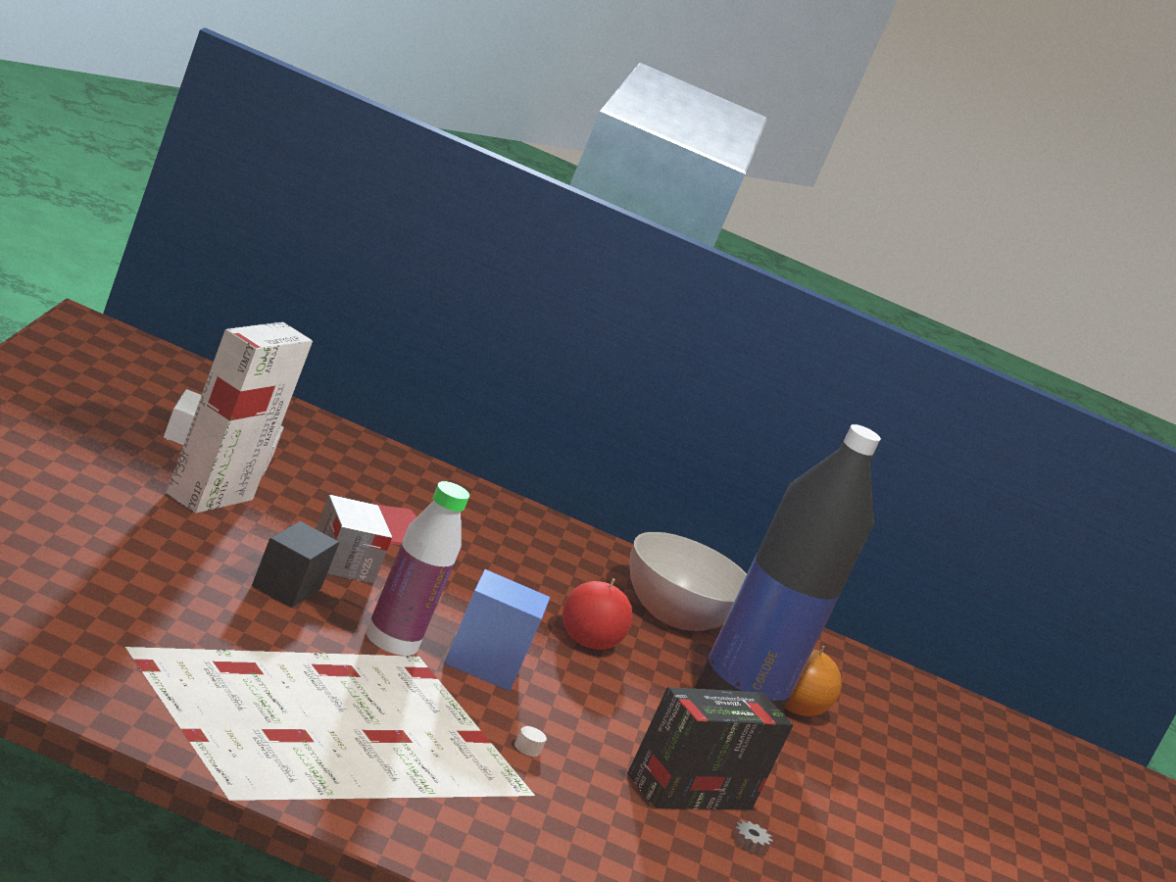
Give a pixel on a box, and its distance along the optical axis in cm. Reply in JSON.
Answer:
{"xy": [709, 749], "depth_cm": 199.1}

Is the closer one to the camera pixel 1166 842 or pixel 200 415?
pixel 200 415

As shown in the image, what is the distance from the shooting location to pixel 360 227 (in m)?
2.69

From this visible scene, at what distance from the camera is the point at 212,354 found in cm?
276.4

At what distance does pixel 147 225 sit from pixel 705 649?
883 millimetres

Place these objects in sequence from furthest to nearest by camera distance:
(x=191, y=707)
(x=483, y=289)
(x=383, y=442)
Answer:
(x=483, y=289) → (x=383, y=442) → (x=191, y=707)

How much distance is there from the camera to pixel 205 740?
1.81m

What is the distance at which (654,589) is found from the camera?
2321 millimetres

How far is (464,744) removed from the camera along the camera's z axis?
6.452 feet

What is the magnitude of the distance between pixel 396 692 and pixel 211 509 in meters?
0.31

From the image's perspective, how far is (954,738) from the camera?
2.38m

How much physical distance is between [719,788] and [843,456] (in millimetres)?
335

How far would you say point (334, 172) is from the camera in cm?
267.3

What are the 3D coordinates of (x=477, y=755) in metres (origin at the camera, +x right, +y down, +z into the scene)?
(-0.094, 0.268, 1.959)

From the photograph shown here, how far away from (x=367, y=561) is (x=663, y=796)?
378 mm

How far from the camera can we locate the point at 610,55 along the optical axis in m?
6.76

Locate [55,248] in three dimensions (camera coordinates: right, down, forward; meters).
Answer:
(-1.040, -0.376, 4.481)

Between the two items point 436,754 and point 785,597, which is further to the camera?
point 785,597
